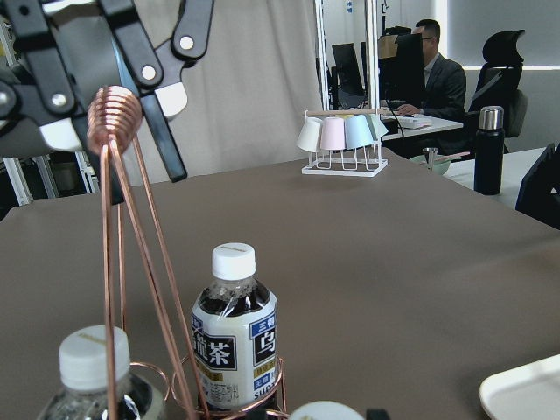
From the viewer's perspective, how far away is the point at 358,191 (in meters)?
1.03

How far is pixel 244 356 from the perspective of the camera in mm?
277

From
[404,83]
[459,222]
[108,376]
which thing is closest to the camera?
[108,376]

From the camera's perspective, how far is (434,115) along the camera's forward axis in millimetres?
2489

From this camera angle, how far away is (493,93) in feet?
8.95

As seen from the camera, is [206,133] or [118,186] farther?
[206,133]

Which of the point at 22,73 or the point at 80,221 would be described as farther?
the point at 80,221

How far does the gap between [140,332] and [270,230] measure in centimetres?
36.0

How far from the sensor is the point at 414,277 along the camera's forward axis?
623 millimetres

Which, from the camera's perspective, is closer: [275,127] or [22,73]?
[22,73]

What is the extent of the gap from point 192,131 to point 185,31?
1828 mm

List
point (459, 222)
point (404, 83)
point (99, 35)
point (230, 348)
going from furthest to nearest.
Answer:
point (404, 83)
point (459, 222)
point (230, 348)
point (99, 35)

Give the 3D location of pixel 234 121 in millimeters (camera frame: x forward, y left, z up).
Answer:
(1935, 221, 419)

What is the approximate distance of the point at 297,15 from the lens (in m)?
1.81

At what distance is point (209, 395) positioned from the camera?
0.29m

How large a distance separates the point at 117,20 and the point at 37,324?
0.62 m

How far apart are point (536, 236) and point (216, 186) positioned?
0.82 m

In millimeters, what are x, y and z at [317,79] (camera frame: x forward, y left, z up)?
(1904, -170, 610)

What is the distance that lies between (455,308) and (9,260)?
88.2cm

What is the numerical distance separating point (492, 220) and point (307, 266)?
1.241 feet

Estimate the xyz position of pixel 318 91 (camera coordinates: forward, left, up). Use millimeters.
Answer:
(1923, -176, 558)

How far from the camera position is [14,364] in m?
0.54

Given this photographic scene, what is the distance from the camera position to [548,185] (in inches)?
32.99
